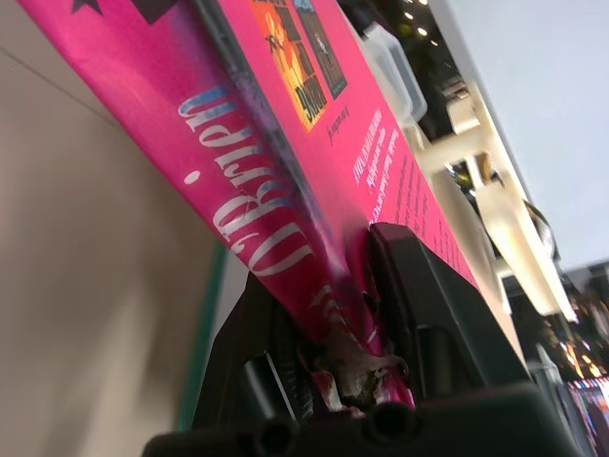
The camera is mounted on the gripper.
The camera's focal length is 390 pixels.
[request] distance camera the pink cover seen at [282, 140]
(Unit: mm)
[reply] approx. 61 mm
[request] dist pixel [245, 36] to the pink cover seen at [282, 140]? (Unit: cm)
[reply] approx. 2.2 cm
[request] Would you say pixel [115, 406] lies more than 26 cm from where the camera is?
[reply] no
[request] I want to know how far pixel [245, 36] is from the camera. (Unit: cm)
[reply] approx. 6.7 cm
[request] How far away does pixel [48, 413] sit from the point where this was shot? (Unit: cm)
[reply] approx. 9.2 cm
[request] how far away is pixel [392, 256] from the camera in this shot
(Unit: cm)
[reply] approx. 7.4 cm
